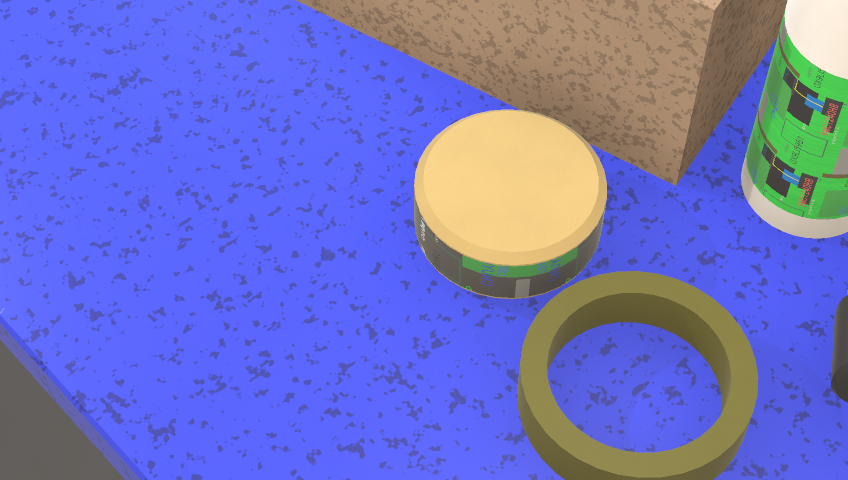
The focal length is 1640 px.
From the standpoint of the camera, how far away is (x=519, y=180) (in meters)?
0.72

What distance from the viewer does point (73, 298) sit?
0.73 metres

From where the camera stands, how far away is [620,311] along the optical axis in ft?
2.34

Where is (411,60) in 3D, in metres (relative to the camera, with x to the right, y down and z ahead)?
(-0.006, -0.088, 0.805)

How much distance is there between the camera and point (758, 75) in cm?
80.0

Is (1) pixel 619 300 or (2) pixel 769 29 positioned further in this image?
(2) pixel 769 29

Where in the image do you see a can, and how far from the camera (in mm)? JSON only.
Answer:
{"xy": [509, 203], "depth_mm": 713}

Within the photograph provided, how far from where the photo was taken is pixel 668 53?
2.291 feet

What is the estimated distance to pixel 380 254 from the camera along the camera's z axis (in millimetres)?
740

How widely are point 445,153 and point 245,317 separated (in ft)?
0.37

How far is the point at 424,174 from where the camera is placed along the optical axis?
722 mm

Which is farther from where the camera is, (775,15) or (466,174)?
(775,15)

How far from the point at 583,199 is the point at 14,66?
0.954 feet

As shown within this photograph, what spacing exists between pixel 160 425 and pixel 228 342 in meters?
0.05

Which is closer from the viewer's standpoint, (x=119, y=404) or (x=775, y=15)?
(x=119, y=404)

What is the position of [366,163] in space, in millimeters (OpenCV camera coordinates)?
(-27, -36, 769)

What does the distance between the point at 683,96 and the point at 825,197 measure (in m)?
0.08

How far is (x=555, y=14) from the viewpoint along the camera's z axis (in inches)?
28.41
